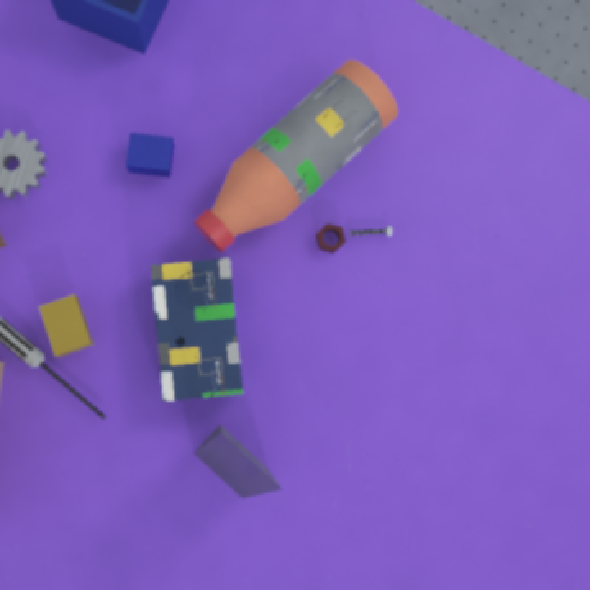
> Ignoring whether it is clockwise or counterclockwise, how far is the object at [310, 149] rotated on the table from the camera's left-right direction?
43°
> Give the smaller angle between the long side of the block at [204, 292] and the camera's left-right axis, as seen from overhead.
84°
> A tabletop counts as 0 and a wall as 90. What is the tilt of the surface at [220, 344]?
0°
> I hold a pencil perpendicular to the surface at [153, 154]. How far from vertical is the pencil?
0°
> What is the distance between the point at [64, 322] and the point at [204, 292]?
4.1 in
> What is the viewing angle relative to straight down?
8°
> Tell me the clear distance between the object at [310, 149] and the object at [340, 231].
1.0 in
